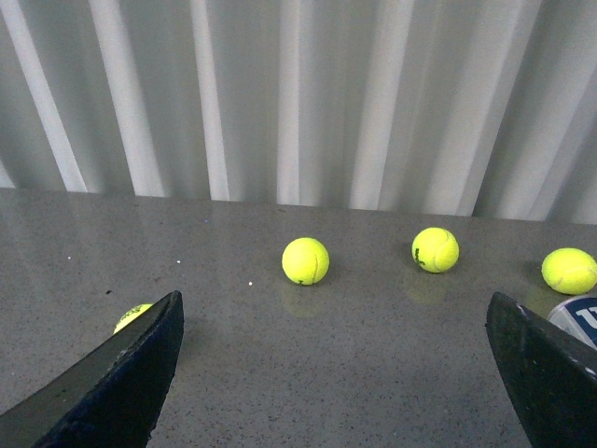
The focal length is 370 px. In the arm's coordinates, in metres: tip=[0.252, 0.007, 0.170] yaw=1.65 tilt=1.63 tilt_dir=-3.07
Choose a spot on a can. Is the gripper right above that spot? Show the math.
Can: pixel (575, 315)
Spot straight below the gripper: below the picture
Gap right in the picture ≈ 0.243 m
Gap up in the picture ≈ 0.176 m
Picture right, in the arm's axes = (cos(yaw), sin(yaw)) = (cos(1.65), sin(1.65)) = (-0.079, 0.997)
Picture up, in the arm's axes = (-sin(yaw), cos(yaw)) = (-0.997, -0.079)
Move = gap right × picture right + gap up × picture up = 0.243 × (-0.079, 0.997) + 0.176 × (-0.997, -0.079) = (-0.195, 0.228) m
New position = tip + move = (0.252, 0.007) + (-0.195, 0.228) = (0.057, 0.235) m
Length of the move = √((-0.195)² + 0.228²) = 0.300 m
Lined up (within 0.02 m)? 0.300 ≥ 0.02, so no
